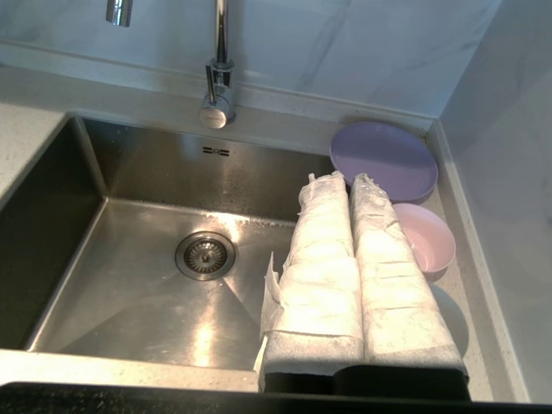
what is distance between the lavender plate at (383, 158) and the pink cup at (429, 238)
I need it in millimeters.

198

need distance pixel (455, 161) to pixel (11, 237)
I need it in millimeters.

751

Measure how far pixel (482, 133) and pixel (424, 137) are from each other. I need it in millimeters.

197

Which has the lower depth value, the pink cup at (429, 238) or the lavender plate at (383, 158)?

pink cup

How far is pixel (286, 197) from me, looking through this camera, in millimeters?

820

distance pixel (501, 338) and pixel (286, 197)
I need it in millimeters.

494

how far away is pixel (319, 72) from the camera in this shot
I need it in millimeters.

710

